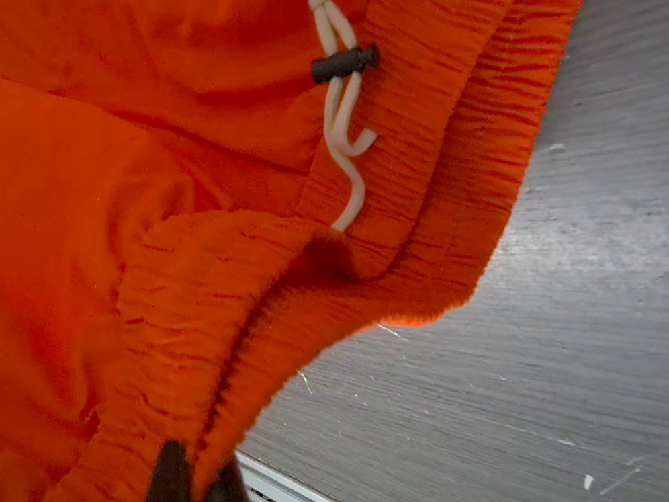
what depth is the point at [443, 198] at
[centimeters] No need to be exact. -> 18 centimeters.
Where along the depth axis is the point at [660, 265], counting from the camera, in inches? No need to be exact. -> 7 inches.
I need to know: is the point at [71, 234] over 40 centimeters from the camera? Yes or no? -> No.
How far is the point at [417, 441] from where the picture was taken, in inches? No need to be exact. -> 11 inches.
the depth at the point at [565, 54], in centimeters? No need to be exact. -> 16 centimeters.
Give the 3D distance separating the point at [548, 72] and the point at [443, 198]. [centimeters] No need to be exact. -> 5 centimeters.
